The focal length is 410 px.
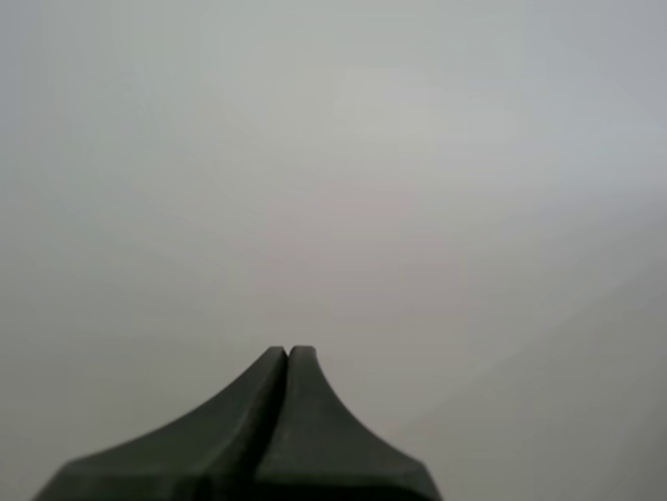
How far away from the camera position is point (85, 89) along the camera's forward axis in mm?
304

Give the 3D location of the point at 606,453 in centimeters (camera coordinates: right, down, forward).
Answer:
(24.4, 18.0, 36.2)

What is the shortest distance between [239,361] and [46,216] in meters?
0.187

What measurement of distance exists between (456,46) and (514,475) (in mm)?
372

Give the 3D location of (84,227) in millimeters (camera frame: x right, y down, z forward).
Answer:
(-195, -21, 312)

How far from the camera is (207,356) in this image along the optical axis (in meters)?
0.334

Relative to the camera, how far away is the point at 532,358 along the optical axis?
0.355m

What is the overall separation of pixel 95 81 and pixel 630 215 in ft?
1.465

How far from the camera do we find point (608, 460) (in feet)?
1.188

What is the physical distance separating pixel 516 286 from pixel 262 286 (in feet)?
0.715

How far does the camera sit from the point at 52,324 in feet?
1.049

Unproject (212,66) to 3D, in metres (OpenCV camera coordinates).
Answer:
(-0.095, -0.144, 0.308)

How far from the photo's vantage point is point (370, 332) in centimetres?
34.4

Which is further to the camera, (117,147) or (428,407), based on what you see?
(428,407)

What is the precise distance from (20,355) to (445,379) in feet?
1.149

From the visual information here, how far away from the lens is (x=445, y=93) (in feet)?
1.051

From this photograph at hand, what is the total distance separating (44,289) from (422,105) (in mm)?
333

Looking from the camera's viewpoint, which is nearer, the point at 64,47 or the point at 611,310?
the point at 64,47

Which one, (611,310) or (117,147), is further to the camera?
(611,310)

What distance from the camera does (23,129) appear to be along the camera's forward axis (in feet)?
1.000

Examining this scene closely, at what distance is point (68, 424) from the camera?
32.6 cm
